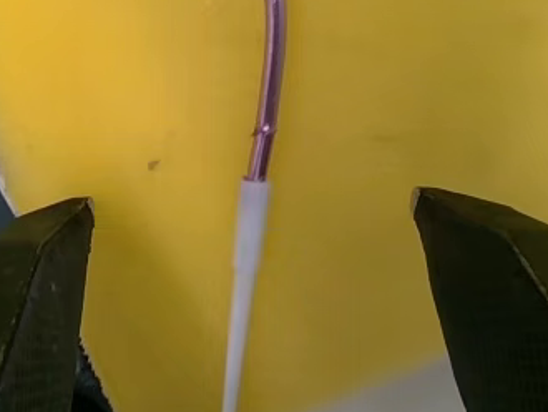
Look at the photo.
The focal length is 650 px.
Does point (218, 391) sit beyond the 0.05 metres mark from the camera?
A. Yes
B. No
A

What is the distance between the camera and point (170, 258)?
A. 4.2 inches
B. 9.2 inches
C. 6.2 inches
A

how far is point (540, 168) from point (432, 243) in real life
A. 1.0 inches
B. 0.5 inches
A

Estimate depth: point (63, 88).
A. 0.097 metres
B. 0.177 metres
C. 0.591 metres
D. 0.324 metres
A

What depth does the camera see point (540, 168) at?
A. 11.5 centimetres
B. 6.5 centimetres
A

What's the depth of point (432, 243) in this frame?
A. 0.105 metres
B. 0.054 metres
A

